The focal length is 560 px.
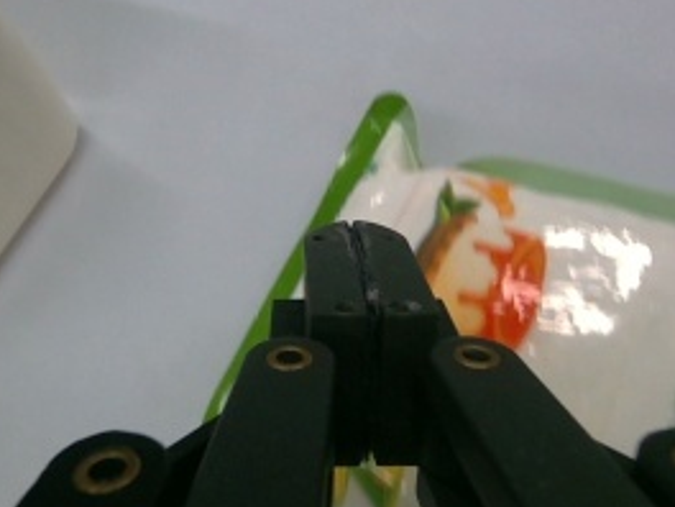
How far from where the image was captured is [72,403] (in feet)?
0.61

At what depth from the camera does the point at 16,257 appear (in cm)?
21.9

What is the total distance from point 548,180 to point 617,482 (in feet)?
0.52

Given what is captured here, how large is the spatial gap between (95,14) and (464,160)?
0.21 m

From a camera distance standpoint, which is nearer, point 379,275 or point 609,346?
point 379,275

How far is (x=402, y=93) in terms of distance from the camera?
22.3cm

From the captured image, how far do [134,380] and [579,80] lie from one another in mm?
195

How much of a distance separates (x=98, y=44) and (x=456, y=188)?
7.83 inches

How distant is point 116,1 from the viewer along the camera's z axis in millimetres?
281

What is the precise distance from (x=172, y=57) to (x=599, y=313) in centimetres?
20.9

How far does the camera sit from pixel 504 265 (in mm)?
166

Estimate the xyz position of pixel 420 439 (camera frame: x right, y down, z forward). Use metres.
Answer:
(0.012, 0.027, 0.080)

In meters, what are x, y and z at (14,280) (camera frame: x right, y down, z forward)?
(-0.128, 0.011, 0.215)

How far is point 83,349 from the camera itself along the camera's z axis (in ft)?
0.64

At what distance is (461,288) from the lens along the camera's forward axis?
16.2 cm

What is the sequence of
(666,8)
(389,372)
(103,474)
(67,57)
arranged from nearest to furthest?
(103,474) → (389,372) → (666,8) → (67,57)

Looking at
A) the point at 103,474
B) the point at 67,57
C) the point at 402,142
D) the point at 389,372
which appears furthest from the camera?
the point at 67,57

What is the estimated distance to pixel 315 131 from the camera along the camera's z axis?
0.22m

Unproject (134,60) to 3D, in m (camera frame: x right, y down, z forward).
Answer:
(-0.097, -0.092, 0.260)

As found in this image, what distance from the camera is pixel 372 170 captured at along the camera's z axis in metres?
0.19

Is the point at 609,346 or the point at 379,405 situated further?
the point at 609,346

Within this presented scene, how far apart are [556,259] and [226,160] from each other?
0.426ft

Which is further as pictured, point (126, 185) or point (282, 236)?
point (126, 185)
